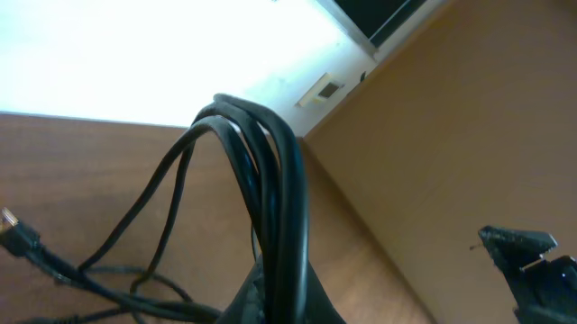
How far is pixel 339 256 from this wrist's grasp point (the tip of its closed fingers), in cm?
70.6

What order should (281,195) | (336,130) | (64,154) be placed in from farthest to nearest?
(336,130), (64,154), (281,195)

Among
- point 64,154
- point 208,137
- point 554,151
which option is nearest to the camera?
point 64,154

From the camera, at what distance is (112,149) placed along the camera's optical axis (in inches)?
18.97

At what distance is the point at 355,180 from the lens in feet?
3.41

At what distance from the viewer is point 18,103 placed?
40.2cm

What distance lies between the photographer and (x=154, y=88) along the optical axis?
1.692 feet

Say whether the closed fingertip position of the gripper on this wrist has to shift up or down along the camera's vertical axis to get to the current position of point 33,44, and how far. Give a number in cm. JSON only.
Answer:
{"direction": "up", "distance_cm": 17.8}

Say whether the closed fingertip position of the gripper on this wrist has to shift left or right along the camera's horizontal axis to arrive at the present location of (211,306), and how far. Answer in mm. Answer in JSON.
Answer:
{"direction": "left", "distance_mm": 112}

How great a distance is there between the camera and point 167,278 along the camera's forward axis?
0.41 meters

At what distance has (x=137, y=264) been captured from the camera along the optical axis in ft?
1.28

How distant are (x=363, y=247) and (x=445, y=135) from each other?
1.392 feet

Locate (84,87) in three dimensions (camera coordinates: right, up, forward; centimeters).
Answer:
(-30.9, 11.3, 43.7)

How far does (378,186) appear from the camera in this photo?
3.275 ft

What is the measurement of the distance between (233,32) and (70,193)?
35.7cm

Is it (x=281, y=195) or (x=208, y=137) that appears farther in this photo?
(x=208, y=137)

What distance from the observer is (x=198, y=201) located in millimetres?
543

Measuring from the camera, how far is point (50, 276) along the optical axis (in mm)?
315

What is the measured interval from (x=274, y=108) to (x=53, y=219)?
22.40 inches

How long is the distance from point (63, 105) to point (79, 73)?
65 mm

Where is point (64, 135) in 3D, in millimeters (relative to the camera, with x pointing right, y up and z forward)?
(-340, 41, 438)

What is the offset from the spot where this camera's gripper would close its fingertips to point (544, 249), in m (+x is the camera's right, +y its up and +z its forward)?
(0.287, -0.064, 0.230)

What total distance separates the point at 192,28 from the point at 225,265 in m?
0.39

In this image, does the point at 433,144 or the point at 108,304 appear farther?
the point at 433,144

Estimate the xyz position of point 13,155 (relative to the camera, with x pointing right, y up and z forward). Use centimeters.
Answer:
(-35.3, 0.9, 37.2)

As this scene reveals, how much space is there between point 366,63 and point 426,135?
29.7 cm

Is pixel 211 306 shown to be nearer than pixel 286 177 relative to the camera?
No
